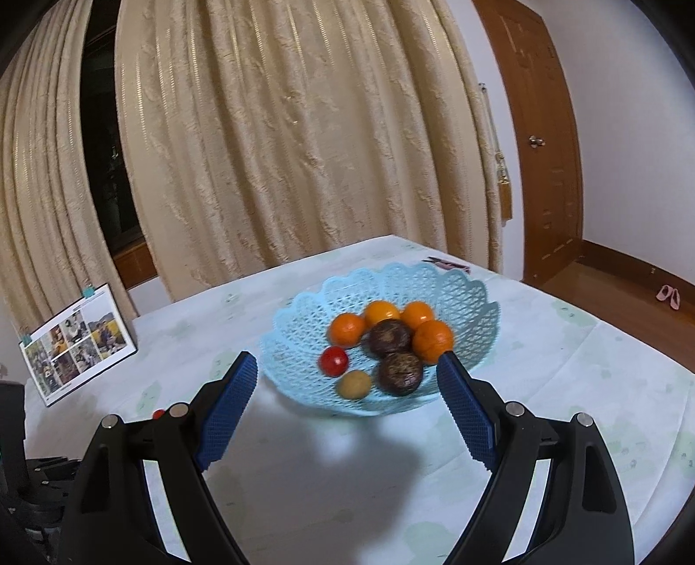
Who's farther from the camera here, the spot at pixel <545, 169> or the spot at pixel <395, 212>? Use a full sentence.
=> Between the spot at pixel <395, 212> and the spot at pixel <545, 169>, the one that lies farther from the camera is the spot at pixel <545, 169>.
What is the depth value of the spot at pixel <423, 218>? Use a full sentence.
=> The scene depth at the spot at pixel <423, 218> is 87.4cm.
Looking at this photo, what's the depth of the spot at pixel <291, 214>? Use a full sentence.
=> In this image, the depth of the spot at pixel <291, 214> is roughly 78.5cm.
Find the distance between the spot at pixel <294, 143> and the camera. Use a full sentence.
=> The z-distance from the camera to the spot at pixel <294, 143> is 66.3cm.
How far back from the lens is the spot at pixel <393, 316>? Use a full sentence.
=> In this image, the depth of the spot at pixel <393, 316> is roughly 27.3cm.
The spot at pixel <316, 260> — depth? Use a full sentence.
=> The estimated depth of the spot at pixel <316, 260> from the camera is 56.4cm.
